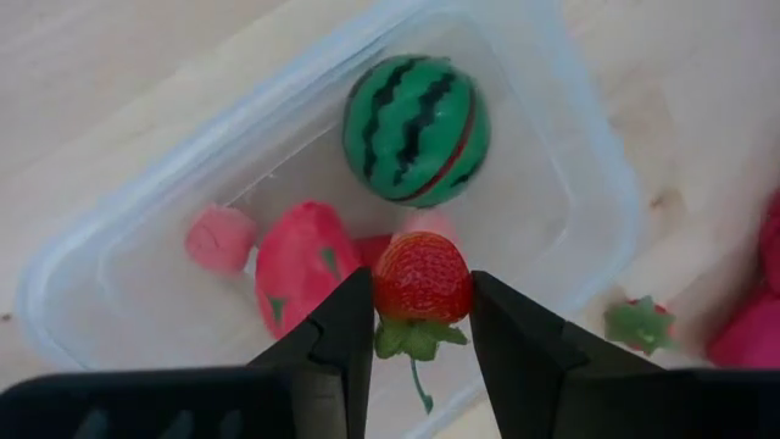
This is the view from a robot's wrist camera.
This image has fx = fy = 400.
Set the gripper width for the green striped ball: how wide is it?
[1] 5.6 centimetres [2] 2.8 centimetres
Answer: 1
I need to know which of the green striped ball and the red strawberry is farther from the camera.
[1] the red strawberry [2] the green striped ball
Answer: 2
